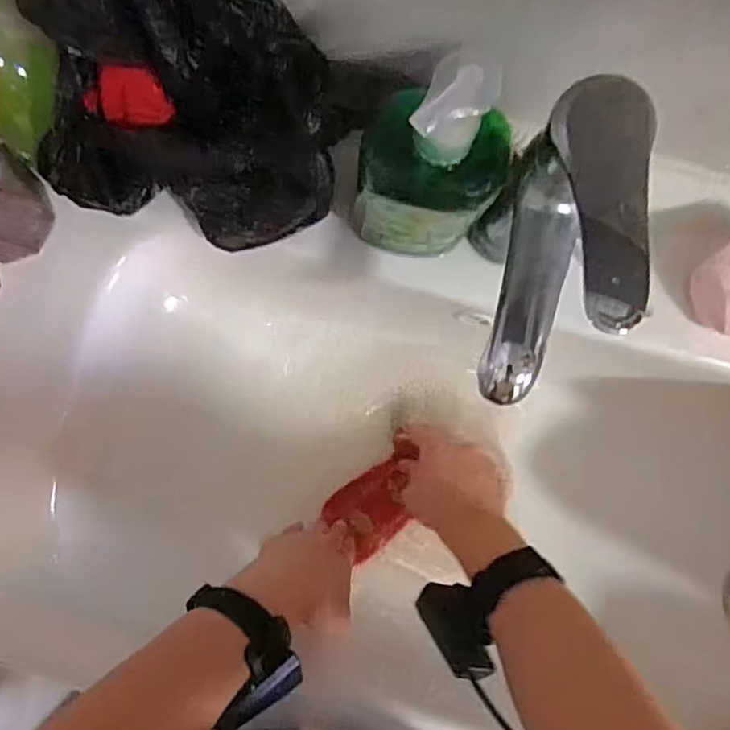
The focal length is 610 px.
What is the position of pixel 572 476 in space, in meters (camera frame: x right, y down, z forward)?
(0.179, 0.104, 0.568)

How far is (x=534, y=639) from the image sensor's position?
0.37 m

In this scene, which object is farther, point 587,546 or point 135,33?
point 587,546

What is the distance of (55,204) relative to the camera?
43.5 cm

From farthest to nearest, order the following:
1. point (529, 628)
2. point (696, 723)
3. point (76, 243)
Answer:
point (696, 723)
point (76, 243)
point (529, 628)

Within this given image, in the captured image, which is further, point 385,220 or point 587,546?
point 587,546

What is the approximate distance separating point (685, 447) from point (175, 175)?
1.456ft

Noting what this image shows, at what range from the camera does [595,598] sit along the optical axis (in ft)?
1.79

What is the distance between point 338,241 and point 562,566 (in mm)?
348

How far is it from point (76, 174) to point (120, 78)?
73 millimetres

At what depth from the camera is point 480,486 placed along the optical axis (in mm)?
495

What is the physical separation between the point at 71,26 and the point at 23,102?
5.9 cm

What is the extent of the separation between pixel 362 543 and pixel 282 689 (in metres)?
0.18

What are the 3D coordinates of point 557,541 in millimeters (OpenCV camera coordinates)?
(167, 163, 565)

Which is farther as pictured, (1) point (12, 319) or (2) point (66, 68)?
(1) point (12, 319)

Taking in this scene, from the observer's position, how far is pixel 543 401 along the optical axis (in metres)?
0.58

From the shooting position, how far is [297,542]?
0.46 meters

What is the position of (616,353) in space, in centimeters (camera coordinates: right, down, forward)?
(20.6, -0.4, 55.9)

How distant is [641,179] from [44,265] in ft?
1.28

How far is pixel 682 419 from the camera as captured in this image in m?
0.53

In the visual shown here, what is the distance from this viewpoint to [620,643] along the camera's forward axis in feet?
1.74

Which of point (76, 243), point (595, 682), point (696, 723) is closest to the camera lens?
point (595, 682)

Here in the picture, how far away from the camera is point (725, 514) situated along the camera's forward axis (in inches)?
19.57
